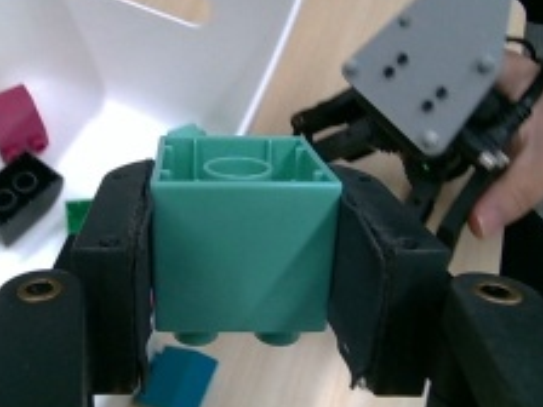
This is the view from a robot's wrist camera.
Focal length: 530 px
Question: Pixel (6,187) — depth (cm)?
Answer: 28.5 cm

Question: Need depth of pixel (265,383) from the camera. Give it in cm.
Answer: 29.0 cm

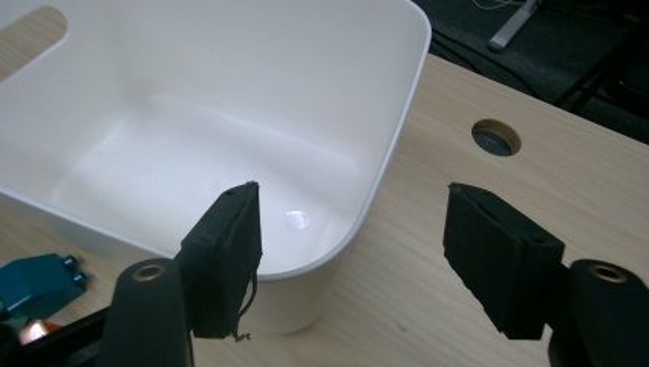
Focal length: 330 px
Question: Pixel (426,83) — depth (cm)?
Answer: 37.1 cm

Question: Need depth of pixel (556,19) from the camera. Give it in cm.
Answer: 165.1 cm

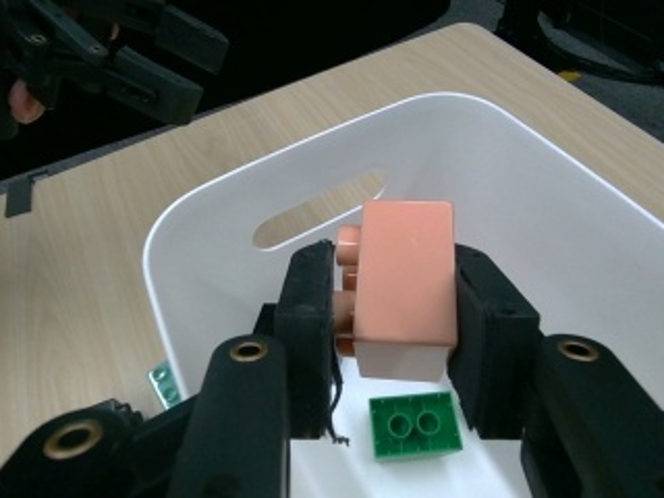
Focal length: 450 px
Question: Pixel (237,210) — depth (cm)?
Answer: 21.7 cm

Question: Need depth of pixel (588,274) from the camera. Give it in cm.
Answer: 21.3 cm

